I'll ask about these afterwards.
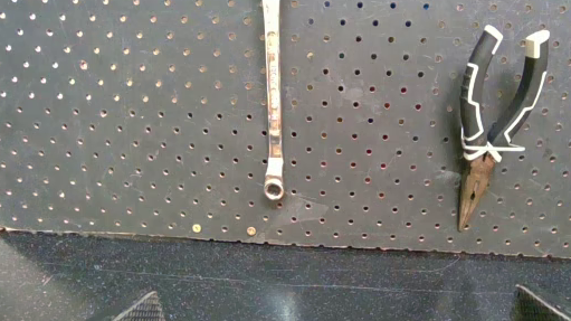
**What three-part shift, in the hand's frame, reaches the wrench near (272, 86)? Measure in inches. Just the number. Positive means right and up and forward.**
-2.4, 0.3, 8.8

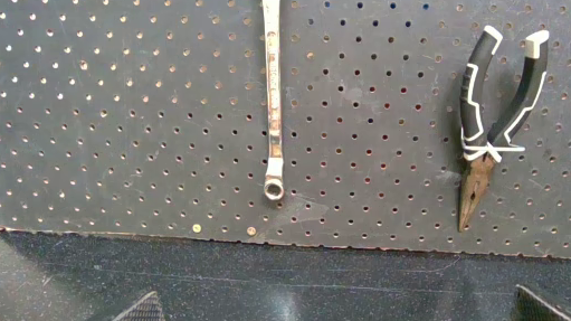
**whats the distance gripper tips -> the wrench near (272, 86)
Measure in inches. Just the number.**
9.1

